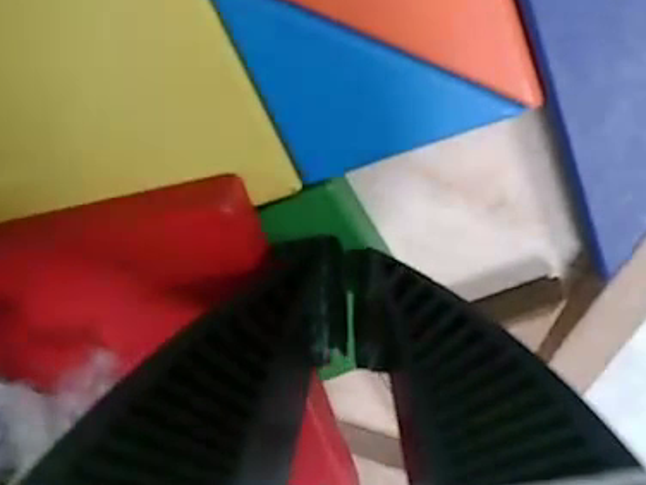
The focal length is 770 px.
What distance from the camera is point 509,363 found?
100mm

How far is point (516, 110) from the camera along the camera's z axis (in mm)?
104

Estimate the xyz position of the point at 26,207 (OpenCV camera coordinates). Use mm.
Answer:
(-45, -6, 123)

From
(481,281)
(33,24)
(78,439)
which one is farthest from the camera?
(481,281)

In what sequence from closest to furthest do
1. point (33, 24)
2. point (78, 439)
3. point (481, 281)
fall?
point (78, 439) < point (33, 24) < point (481, 281)

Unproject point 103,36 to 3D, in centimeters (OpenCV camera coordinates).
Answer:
(-2.9, -2.8, 10.6)

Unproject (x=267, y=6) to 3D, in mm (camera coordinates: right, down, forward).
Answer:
(-7, -31, 101)

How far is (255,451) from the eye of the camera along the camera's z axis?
0.092 metres

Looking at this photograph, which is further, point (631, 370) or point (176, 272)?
point (631, 370)

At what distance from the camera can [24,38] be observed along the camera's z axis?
0.108m

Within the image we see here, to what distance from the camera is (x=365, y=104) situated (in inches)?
4.19

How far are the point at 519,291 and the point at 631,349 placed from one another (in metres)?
0.026

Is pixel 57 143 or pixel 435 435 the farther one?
pixel 57 143

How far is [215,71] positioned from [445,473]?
0.060 metres

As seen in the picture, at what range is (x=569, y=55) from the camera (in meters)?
0.099

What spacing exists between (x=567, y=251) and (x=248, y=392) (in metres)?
0.060

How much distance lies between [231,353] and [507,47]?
5.4cm

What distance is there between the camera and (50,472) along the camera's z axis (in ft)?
0.266

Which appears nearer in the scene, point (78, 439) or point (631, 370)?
point (78, 439)

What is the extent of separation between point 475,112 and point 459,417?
0.133ft

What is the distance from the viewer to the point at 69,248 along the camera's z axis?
114mm

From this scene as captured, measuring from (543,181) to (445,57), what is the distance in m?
0.030

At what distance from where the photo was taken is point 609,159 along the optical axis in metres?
0.107
